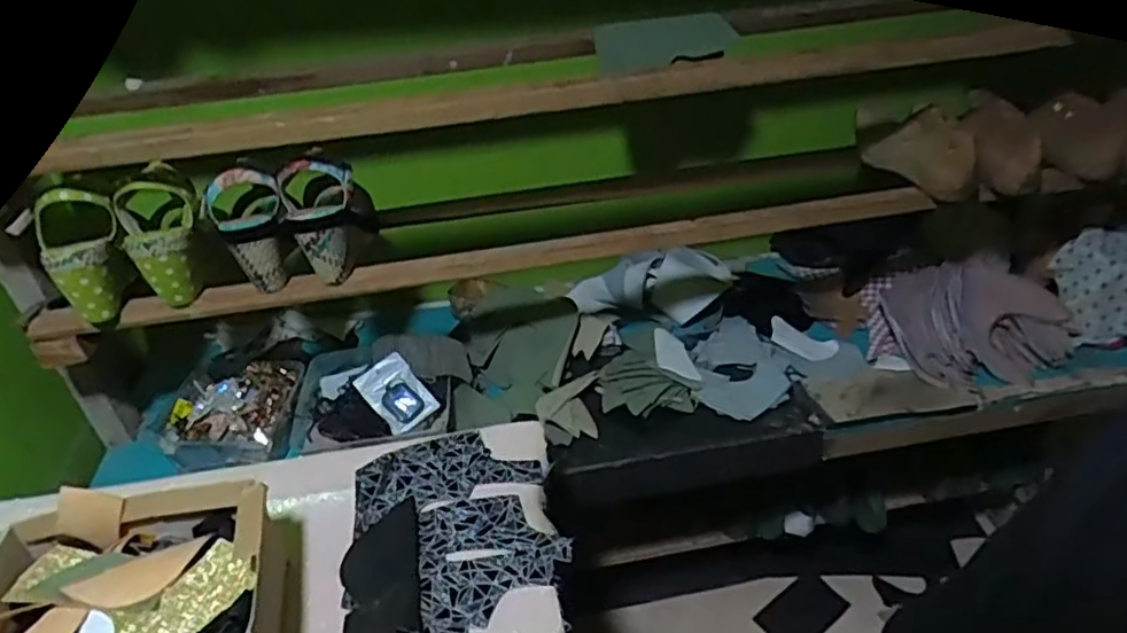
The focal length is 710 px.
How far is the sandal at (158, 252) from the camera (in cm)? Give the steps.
Endpoints: (155, 181), (169, 306)
Real size ≈ 13.7 cm
Apparent size = √((169 − 155)² + (306 − 181)²) = 126 px
Distance = focal length × real size ÷ apparent size = 710 × 13.7 ÷ 126 = 77.2 cm
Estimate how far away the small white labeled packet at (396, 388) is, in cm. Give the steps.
Endpoints: (374, 364), (421, 422)
Real size ≈ 9.7 cm
Apparent size = √((421 − 374)² + (422 − 364)²) = 75 px
Distance = focal length × real size ÷ apparent size = 710 × 9.7 ÷ 75 = 91.8 cm
